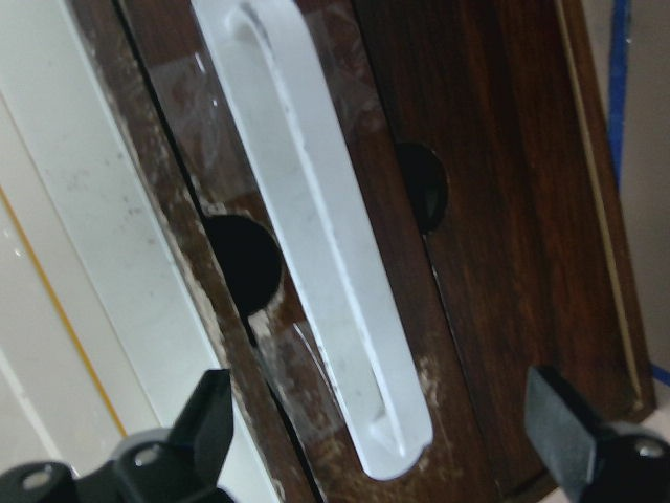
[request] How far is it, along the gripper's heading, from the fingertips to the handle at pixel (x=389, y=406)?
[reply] Roughly 0.5 centimeters ahead of the tips.
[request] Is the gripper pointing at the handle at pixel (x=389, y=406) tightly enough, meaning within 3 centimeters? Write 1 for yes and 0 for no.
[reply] 1
